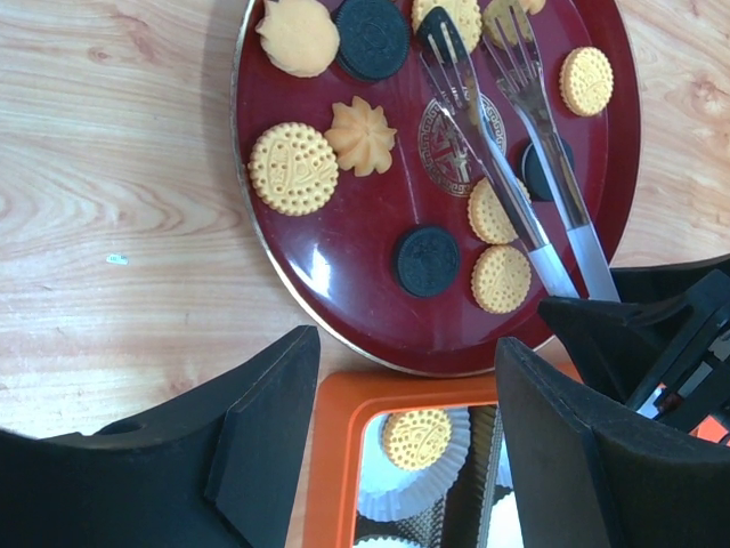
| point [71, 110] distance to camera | 23.6 cm. |
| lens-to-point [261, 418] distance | 9.6 cm. |
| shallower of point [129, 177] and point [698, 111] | Point [129, 177]. |
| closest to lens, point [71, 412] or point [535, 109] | Point [71, 412]. |
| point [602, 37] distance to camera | 34.6 cm. |
